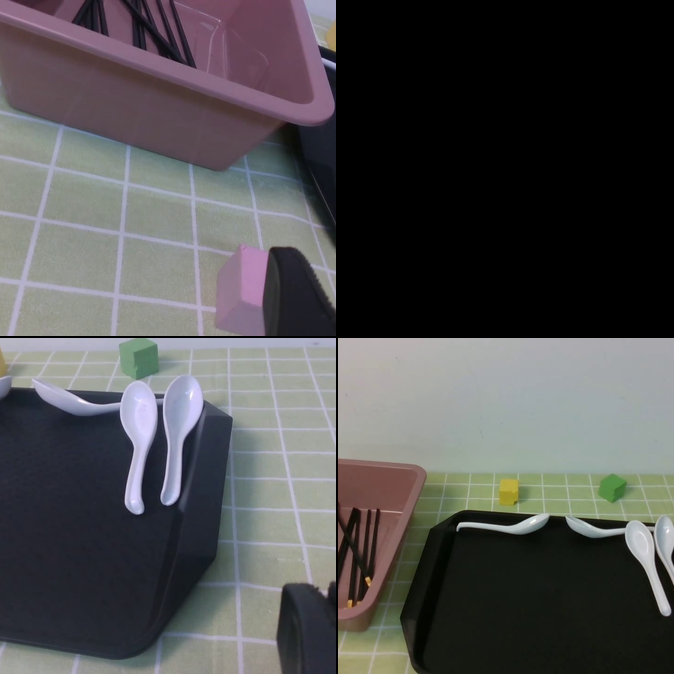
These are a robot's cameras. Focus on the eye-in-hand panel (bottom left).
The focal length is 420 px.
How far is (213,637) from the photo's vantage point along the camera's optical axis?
10.24 inches

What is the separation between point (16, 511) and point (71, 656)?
14.5 cm

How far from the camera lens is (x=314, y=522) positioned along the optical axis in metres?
0.33

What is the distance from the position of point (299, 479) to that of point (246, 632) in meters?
0.16

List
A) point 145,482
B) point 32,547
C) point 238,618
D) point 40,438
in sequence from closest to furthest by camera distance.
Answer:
point 238,618, point 32,547, point 145,482, point 40,438

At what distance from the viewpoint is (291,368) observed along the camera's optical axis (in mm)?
530

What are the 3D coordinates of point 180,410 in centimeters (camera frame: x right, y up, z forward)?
(1.3, 9.6, 42.8)

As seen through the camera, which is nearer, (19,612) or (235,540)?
(19,612)

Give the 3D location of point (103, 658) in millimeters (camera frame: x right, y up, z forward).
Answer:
(-38, -91, 251)

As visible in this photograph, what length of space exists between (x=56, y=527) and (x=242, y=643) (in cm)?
16.6

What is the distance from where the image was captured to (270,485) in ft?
1.20

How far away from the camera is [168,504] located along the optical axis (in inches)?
13.55

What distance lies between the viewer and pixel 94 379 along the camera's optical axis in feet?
1.74

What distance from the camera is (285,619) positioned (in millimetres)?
97

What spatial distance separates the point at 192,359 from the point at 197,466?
263mm

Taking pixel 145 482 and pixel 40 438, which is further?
pixel 40 438

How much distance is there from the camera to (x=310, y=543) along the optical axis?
31.6 centimetres

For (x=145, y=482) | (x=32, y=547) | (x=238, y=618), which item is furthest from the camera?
(x=145, y=482)

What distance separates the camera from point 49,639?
10.02 inches

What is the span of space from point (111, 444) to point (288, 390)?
0.22 m

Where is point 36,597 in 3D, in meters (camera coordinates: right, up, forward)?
(-0.089, -0.062, 0.282)

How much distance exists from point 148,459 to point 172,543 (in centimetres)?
11.4

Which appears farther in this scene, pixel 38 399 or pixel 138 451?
pixel 38 399
